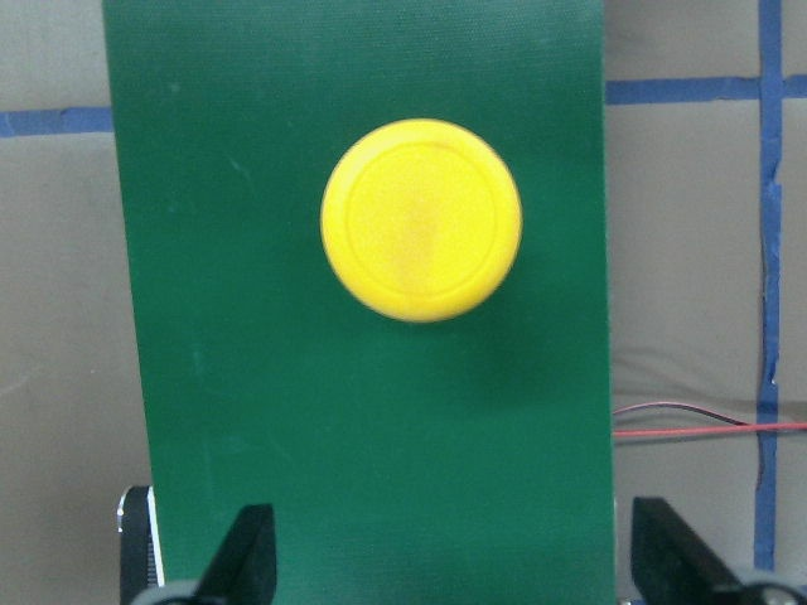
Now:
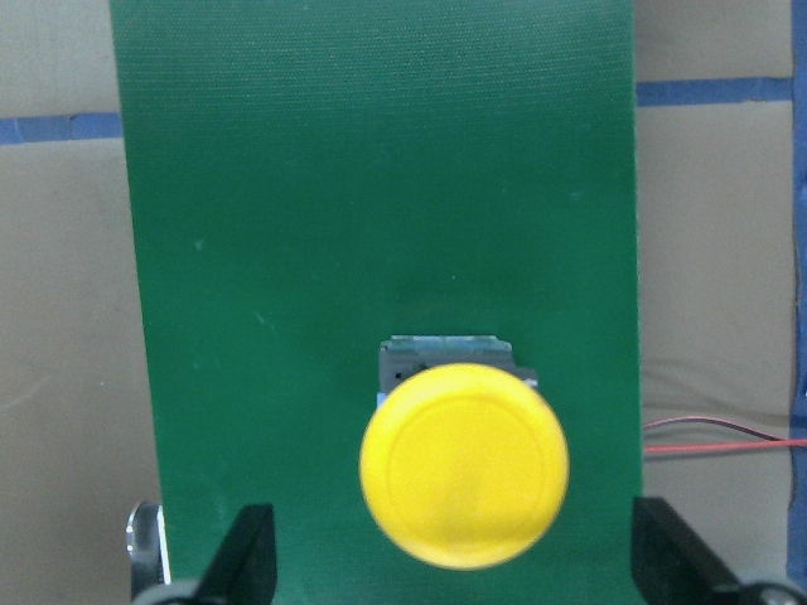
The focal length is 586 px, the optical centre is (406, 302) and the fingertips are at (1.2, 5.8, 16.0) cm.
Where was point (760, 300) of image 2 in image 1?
[729, 291]
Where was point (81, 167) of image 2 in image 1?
[71, 159]
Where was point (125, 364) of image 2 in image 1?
[115, 353]
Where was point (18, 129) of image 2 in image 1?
[9, 123]
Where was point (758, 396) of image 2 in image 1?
[726, 382]
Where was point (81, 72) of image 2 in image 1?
[72, 67]
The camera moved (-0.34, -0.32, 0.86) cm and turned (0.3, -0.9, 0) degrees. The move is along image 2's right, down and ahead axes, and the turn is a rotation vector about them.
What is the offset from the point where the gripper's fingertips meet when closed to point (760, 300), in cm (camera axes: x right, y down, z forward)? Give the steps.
Same point in image 1: (729, 291)
Lens distortion: small
With the camera's turn undone = (729, 291) rotated by (-0.3, 0.9, 0) degrees = (741, 294)
Shift in x = 741 - 760 = -19 px
Pixels from centre = 741 - 406 = 335 px
Depth = (focal length * move right - pixels from centre * move ahead) / shift = (586 * (-0.34) - 335 * 0.86) / (-19) = (-199.24 - 288.1) / (-19) = -487.34 / (-19) = 25.6 cm
Right of the camera = (x - centre x) * depth / focal length = (760 - 406) * 25.6 / 586 = 15.5 cm
Down from the camera = (y - centre y) * depth / focal length = (300 - 302) * 25.6 / 586 = -0.1 cm
Offset = (right, down, depth) - fingertips = (15.5, -0.1, 25.6) - (1.2, 5.8, 16.0) = (14.3, -5.9, 9.6) cm
Between the fingers? no
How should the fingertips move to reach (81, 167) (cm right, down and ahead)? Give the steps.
Same point in image 1: (71, 159)
Lens distortion: small
With the camera's turn undone = (71, 159) rotated by (-0.3, 0.9, 0) degrees = (84, 163)
Shift in y = 163 - 167 = -4 px, too small to triangulate
Depth by eye ~ 24.1 cm
Right of the camera = (x - centre x) * depth / focal length = (81 - 406) * 24.1 / 586 = -13.4 cm
Down from the camera = (y - centre y) * depth / focal length = (167 - 302) * 24.1 / 586 = -5.6 cm
Offset = (right, down, depth) - fingertips = (-13.4, -5.6, 24.1) - (1.2, 5.8, 16.0) = (-14.6, -11.4, 8.1) cm
Between the fingers? no
